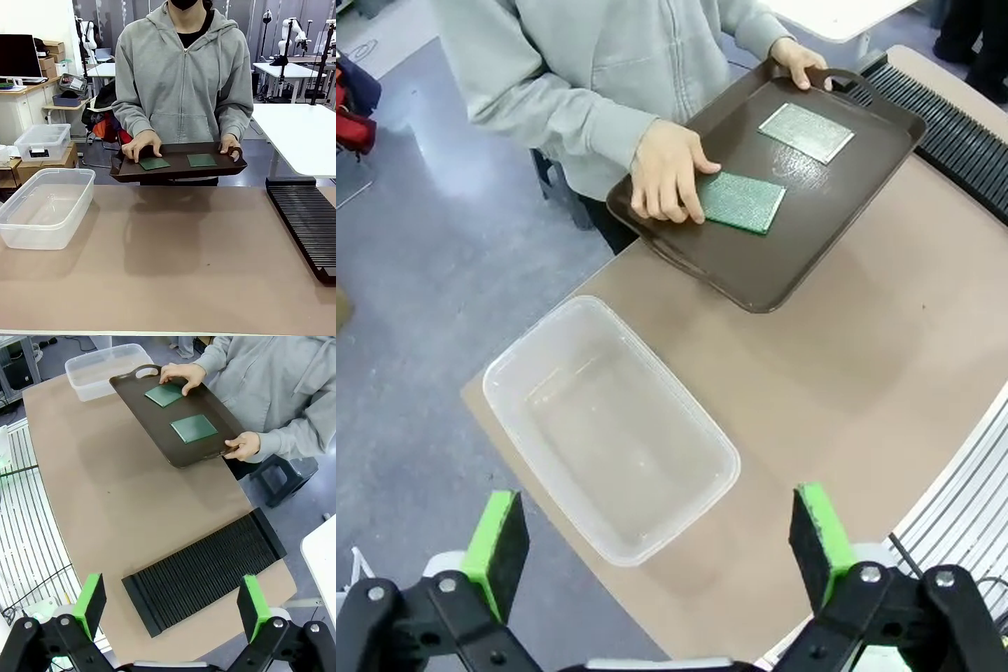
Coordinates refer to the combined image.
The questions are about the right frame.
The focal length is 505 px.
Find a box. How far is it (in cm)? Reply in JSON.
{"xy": [497, 385], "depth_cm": 67.3}
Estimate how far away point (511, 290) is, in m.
1.840
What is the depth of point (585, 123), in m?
0.612
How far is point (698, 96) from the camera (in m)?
0.719
